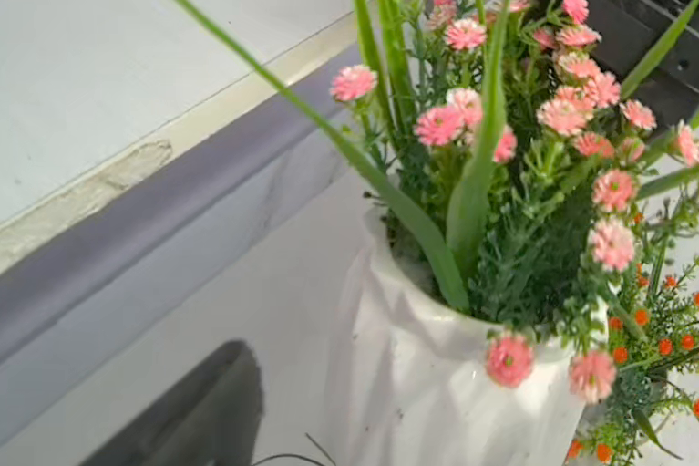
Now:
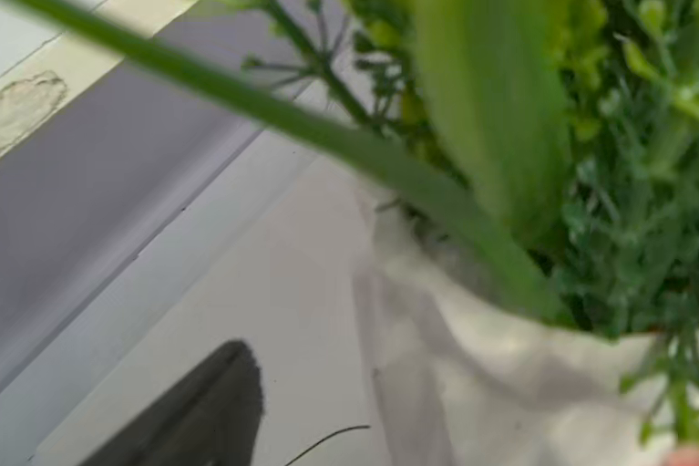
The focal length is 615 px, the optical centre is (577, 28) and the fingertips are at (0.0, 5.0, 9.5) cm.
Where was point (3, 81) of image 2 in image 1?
[140, 142]
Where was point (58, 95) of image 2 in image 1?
[166, 155]
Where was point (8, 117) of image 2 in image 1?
[136, 166]
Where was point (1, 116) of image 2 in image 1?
[133, 165]
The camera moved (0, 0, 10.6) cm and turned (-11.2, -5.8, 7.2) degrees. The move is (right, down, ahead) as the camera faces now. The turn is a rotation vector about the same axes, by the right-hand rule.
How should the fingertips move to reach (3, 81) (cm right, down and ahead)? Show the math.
Same point in image 1: (140, 142)
Lens distortion: small
Corrected for the turn = (140, 142) rotated by (11.2, 5.8, -7.2) degrees = (245, 63)
Shift in x = 245 - 3 = 242 px
Pixels from centre = 245 - 577 = -332 px
Depth = (focal length * move right - pixels from centre * move ahead) / shift = (615 * 0 - (-332) * 10.6) / 242 = (0 - (-3519.2)) / 242 = 3519.2 / 242 = 14.5 cm
Right of the camera = (x - centre x) * depth / focal length = (3 - 577) * 14.5 / 615 = -13.5 cm
Down from the camera = (y - centre y) * depth / focal length = (81 - 28) * 14.5 / 615 = 1.2 cm
From the fingertips = (right, down, depth) - fingertips = (-13.5, 1.2, 14.5) - (0.0, 5.0, 9.5) = (-13.5, -3.8, 5.0) cm
Would the fingertips close on that exact spot? no
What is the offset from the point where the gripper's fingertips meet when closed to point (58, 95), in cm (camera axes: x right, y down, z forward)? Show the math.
Same point in image 1: (166, 155)
Lens distortion: small
Corrected for the turn = (166, 155) rotated by (11.2, 5.8, -7.2) degrees = (270, 72)
Shift in x = 270 - 58 = 212 px
Pixels from centre = 270 - 577 = -307 px
Depth = (focal length * move right - pixels from centre * move ahead) / shift = (615 * 0 - (-307) * 10.6) / 212 = (0 - (-3254.2)) / 212 = 3254.2 / 212 = 15.3 cm
Right of the camera = (x - centre x) * depth / focal length = (58 - 577) * 15.3 / 615 = -12.9 cm
Down from the camera = (y - centre y) * depth / focal length = (95 - 28) * 15.3 / 615 = 1.7 cm
From the fingertips = (right, down, depth) - fingertips = (-12.9, 1.7, 15.3) - (0.0, 5.0, 9.5) = (-12.9, -3.3, 5.8) cm
Would the fingertips close on that exact spot? no
